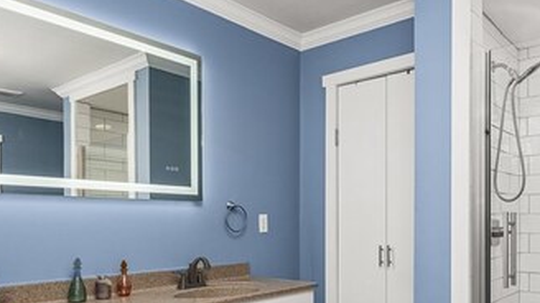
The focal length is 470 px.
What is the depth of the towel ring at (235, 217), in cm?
300.8
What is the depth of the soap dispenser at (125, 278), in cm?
232.6
